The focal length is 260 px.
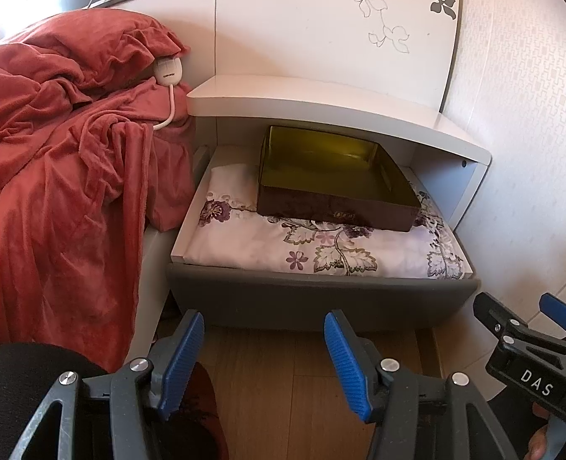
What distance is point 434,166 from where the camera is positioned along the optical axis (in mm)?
566

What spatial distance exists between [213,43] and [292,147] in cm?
32.5

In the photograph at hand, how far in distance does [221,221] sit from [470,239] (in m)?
0.530

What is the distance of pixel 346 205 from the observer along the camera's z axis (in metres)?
0.406

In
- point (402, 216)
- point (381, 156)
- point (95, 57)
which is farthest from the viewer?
point (381, 156)

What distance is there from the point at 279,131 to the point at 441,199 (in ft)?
1.423

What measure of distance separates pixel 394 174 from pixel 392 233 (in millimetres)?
195

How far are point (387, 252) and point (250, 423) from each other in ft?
1.397

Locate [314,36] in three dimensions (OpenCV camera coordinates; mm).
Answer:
(75, -412, 434)

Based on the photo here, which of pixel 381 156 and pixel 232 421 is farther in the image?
pixel 381 156

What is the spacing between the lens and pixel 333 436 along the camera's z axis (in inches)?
15.84

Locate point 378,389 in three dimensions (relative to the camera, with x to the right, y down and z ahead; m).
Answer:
(0.031, 0.049, 0.065)

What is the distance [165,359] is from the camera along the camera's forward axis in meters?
0.071

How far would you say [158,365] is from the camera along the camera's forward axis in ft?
0.221

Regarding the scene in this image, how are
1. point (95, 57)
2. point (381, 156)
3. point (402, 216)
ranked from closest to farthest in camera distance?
1. point (95, 57)
2. point (402, 216)
3. point (381, 156)

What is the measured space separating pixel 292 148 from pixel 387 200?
0.891ft

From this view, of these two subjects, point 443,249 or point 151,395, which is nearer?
point 151,395

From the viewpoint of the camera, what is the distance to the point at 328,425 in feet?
1.381

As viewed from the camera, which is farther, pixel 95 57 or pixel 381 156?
pixel 381 156

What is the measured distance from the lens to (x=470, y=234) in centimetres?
47.2

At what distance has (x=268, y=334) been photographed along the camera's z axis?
1.861 ft

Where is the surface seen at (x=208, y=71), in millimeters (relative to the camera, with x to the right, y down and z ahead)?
(-159, -358, 482)

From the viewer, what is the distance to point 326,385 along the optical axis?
1.603 feet
